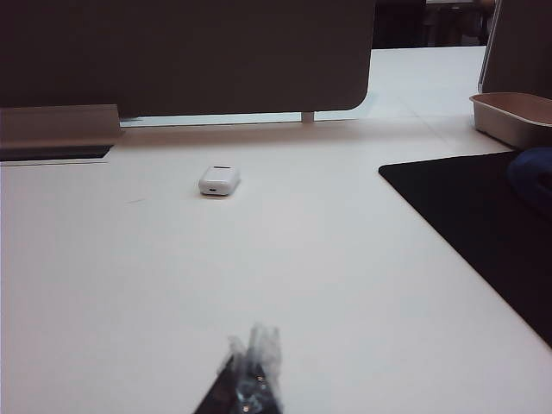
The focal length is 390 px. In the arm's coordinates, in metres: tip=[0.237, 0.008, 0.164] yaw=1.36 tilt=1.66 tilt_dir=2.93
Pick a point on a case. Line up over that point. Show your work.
Case: at (217, 180)
Spot straight below the gripper: below the picture
Gap right in the picture ~ -0.079 m
Gap up in the picture ~ 0.365 m
Picture right, in the arm's axes = (cos(yaw), sin(yaw)) = (cos(1.36), sin(1.36)) = (0.209, 0.978)
Picture up, in the arm's axes = (-sin(yaw), cos(yaw)) = (-0.978, 0.209)
Move = gap right * picture right + gap up * picture up = -0.079 * (0.209, 0.978) + 0.365 * (-0.978, 0.209) = (-0.373, -0.001) m
Goal = tip + move = (0.237, 0.008) + (-0.373, -0.001) = (-0.136, 0.007) m
Distance to move = sqrt((-0.373)**2 + (-0.001)**2) = 0.373 m
Lined up before the move (within 0.02 m)? 0.373 >= 0.02, so no
